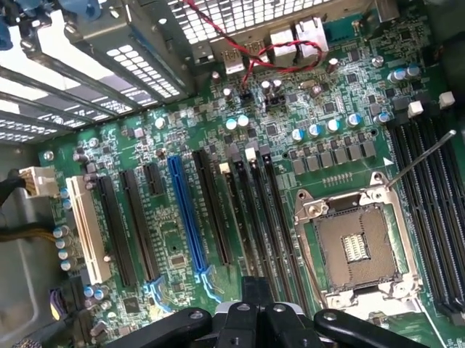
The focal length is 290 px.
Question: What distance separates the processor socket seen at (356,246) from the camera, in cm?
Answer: 21.3

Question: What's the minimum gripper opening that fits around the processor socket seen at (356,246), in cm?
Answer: 7.8

